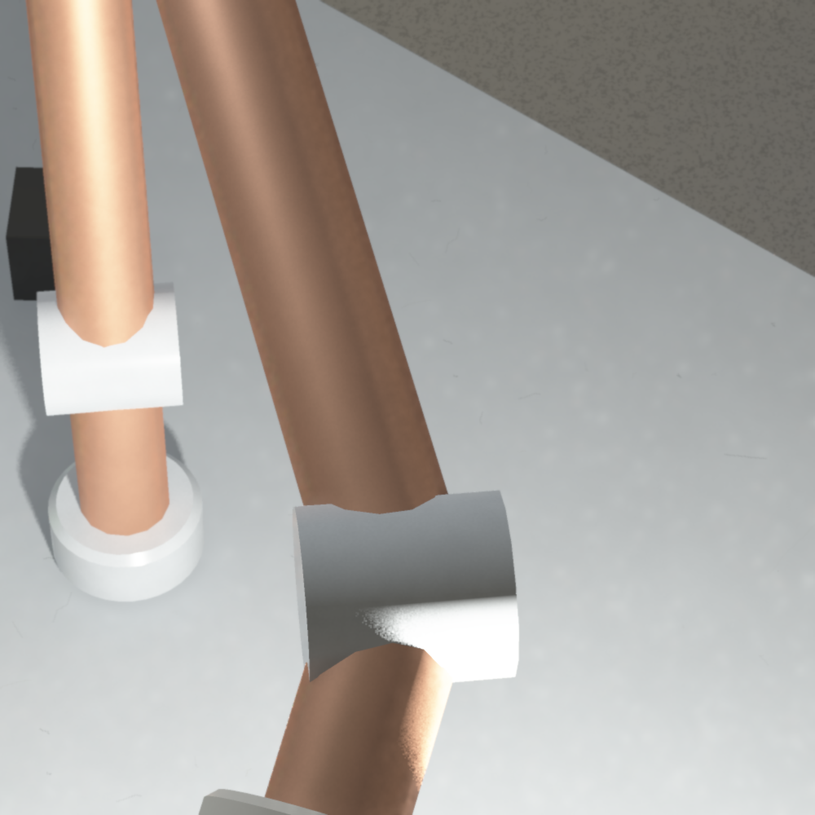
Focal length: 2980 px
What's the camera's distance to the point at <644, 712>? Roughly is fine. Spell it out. one hundred thirty-six centimetres
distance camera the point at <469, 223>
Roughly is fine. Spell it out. one hundred fifty-five centimetres
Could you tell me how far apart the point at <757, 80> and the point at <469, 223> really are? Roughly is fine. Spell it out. one hundred thirty-nine centimetres
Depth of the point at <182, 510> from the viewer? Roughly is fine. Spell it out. one hundred thirty-eight centimetres
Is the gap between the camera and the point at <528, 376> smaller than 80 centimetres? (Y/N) N
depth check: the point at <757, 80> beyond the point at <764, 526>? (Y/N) Y
